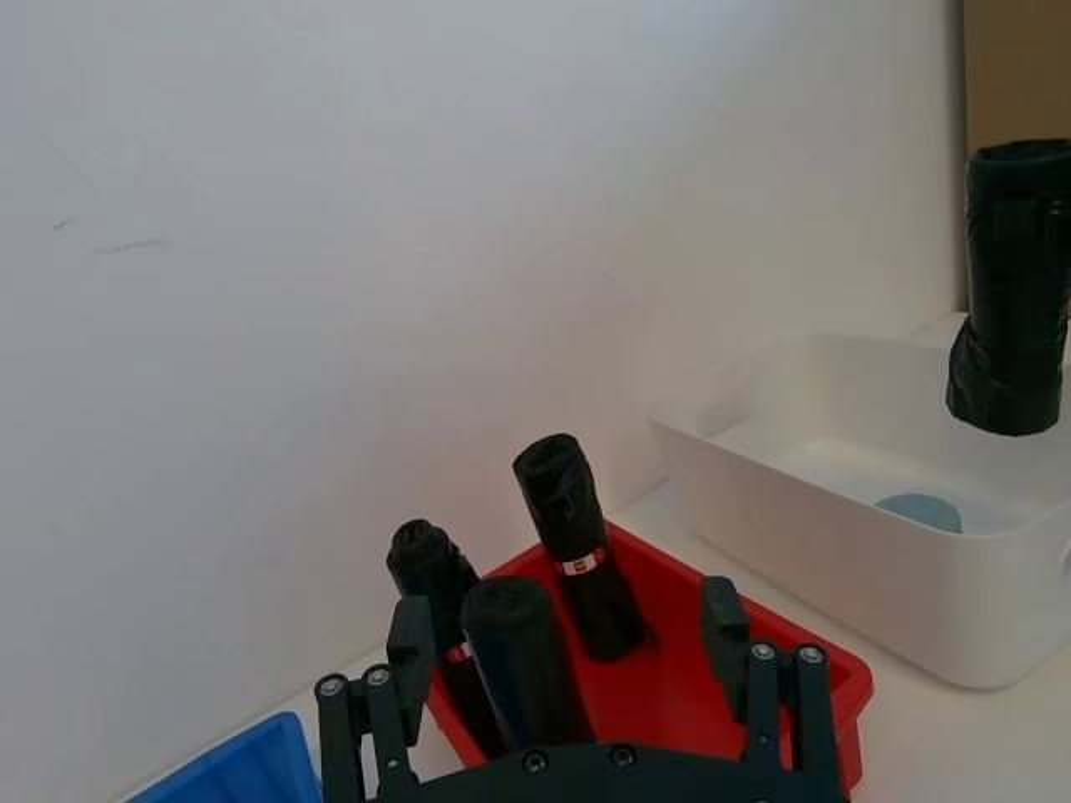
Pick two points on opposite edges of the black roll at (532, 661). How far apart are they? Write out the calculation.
Real size ≈ 4.0 cm
Endpoints: (480, 679), (568, 650)
Apparent size = √((568 − 480)² + (679 − 650)²) = 93 px
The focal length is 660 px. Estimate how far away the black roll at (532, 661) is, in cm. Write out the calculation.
Distance = focal length × real size ÷ apparent size = 660 × 4.0 ÷ 93 = 28.4 cm
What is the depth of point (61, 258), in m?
0.394
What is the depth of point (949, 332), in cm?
81.2
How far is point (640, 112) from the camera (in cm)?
57.6
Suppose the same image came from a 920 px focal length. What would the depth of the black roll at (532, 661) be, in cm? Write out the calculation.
Distance = focal length × real size ÷ apparent size = 920 × 4.0 ÷ 93 = 39.6 cm
